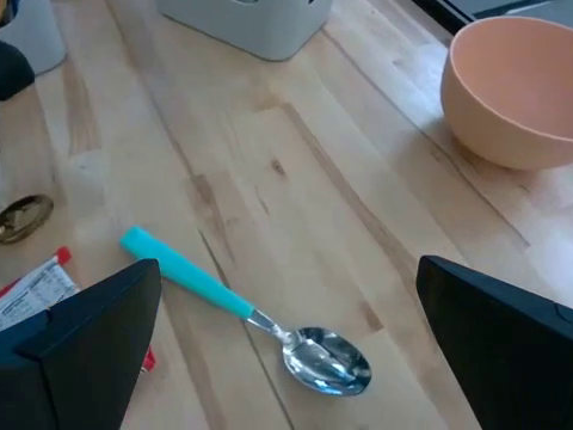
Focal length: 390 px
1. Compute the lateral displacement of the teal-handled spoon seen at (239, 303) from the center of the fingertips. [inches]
Seen from the wrist camera, the teal-handled spoon seen at (239, 303) is offset from the fingertips by 1.0 inches to the left.
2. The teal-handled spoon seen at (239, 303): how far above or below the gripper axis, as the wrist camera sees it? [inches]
In the wrist view, the vertical jog that puts the tool tip in line with the teal-handled spoon seen at (239, 303) is 3.7 inches down.
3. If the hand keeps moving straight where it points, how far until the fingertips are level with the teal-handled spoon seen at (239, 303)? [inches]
In the pointing direction, the distance still to close between the jaws and the teal-handled spoon seen at (239, 303) is 5.0 inches.
